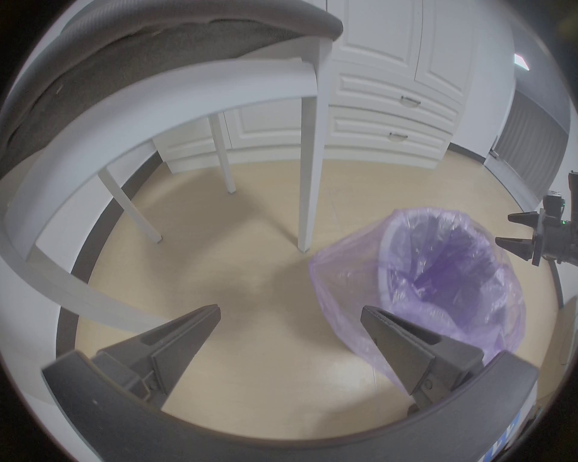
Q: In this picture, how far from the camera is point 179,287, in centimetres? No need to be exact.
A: 35 centimetres.
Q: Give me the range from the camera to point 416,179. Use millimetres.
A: 648 millimetres.
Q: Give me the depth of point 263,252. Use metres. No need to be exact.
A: 0.42 metres.
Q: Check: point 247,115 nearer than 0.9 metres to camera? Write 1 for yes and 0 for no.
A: 1
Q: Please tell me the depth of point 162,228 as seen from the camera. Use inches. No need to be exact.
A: 19 inches.
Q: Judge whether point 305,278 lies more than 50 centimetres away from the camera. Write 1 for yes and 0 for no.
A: 0
